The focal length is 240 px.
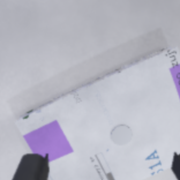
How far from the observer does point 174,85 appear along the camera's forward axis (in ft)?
0.728

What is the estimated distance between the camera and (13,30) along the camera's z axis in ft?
0.748

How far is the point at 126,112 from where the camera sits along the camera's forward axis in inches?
8.91

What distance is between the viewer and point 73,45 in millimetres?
233

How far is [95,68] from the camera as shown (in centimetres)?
23.8

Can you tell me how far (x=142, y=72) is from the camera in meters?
0.219

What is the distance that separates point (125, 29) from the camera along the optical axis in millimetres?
231

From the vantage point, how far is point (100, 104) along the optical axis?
8.83 inches

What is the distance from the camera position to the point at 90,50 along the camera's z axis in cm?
23.4
